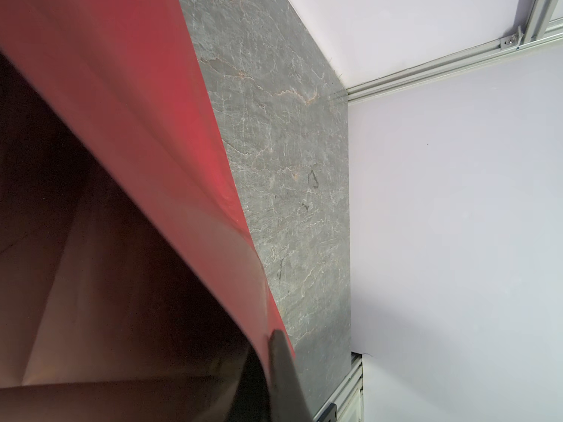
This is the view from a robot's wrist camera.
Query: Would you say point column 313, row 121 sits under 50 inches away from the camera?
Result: Yes
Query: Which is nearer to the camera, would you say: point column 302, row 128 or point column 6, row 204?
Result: point column 6, row 204
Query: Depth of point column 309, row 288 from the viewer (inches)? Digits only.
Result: 18.9
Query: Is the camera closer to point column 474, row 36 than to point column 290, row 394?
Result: No
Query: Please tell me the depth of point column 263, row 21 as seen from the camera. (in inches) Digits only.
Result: 15.2
